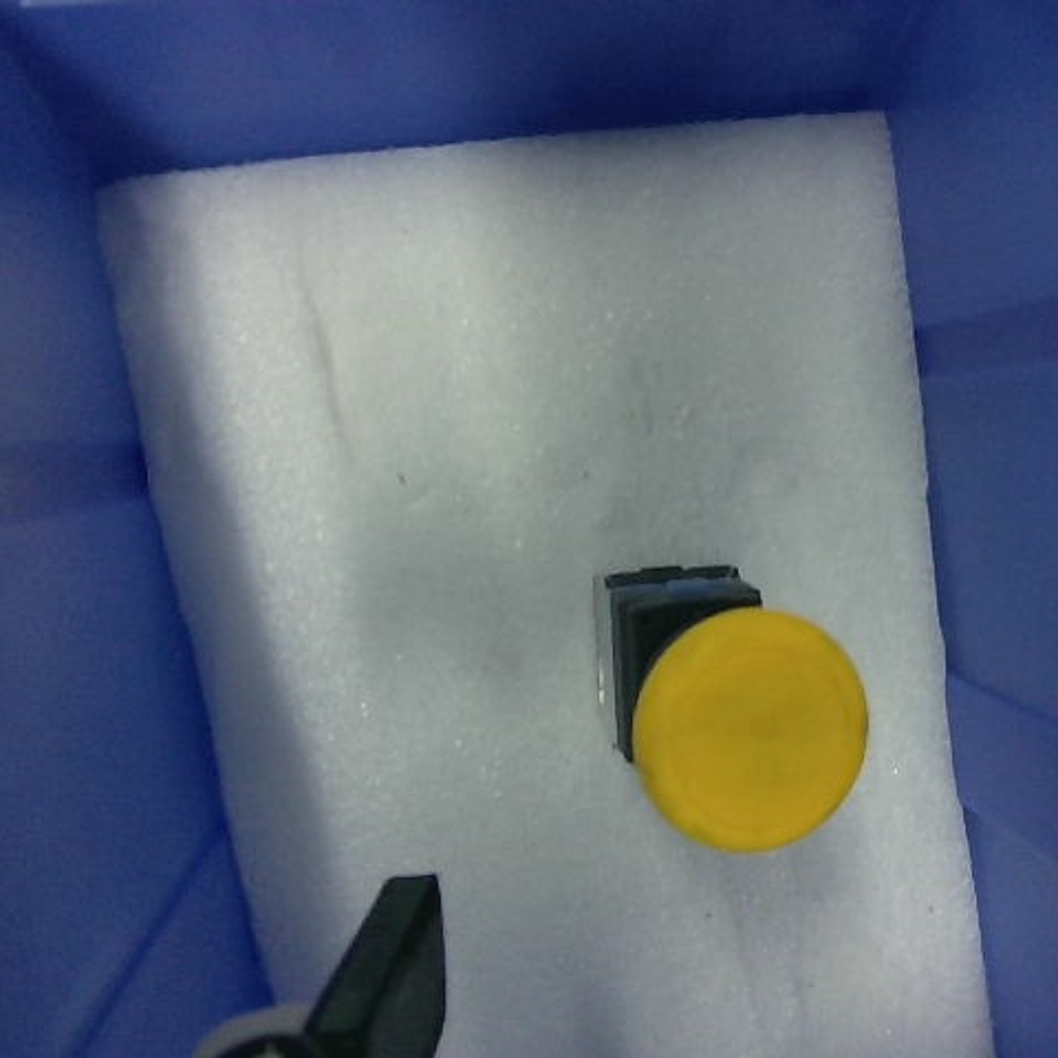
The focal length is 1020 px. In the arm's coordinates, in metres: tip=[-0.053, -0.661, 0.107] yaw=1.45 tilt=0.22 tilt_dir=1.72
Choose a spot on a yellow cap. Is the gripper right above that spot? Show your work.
Yellow cap: at (752, 706)
Going straight down, the gripper lands at: (654, 764)
Error right in the image ≈ 0.001 m
Error up in the image ≈ 0.031 m
Image right, in the arm's axes = (cos(yaw), sin(yaw)) = (cos(1.45), sin(1.45)) = (0.121, 0.993)
Image up, in the arm's axes = (-sin(yaw), cos(yaw)) = (-0.993, 0.121)
Move = error right * image right + error up * image up = 0.001 * (0.121, 0.993) + 0.031 * (-0.993, 0.121) = (-0.031, 0.005) m
Goal = tip + move = (-0.053, -0.661) + (-0.031, 0.005) = (-0.084, -0.656) m
Distance to move = sqrt((-0.031)^2 + 0.005^2) = 0.031 m
Lined up (within 0.02 m)? 0.031 >= 0.02, so no
